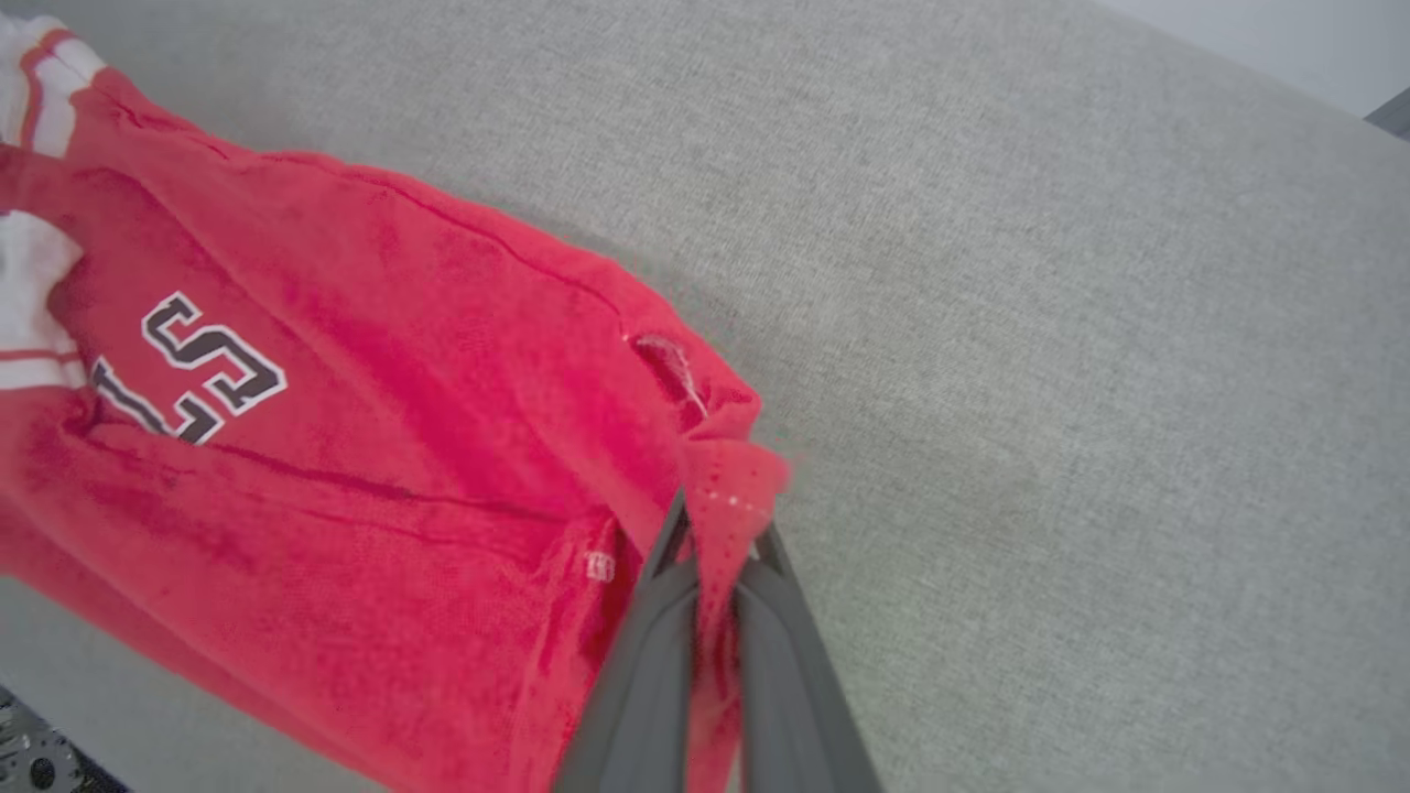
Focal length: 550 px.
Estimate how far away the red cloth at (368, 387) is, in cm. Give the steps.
Actual size: about 18.0 cm
Edges: (231, 704), (451, 197)
Size in the image = sqrt((451 - 231)^2 + (704 - 197)^2) = 553 px
Depth = focal length * actual size / size in the image = 550 * 18.0 / 553 = 17.9 cm
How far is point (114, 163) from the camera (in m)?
0.205
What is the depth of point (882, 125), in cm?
21.4
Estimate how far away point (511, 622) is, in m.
0.164
